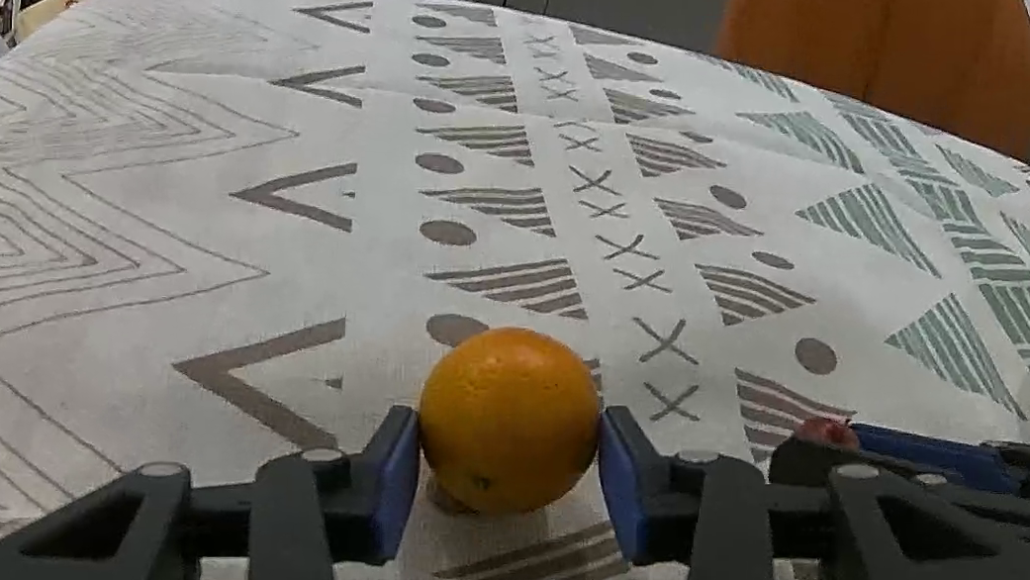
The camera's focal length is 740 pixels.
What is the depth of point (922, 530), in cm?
8.1
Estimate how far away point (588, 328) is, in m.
0.221
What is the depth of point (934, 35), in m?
0.723
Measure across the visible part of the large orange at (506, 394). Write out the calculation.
True size ≈ 3.9 cm
Endpoints: (499, 329), (521, 514)
Size in the image = √((521 - 499)² + (514 - 329)²) = 186 px
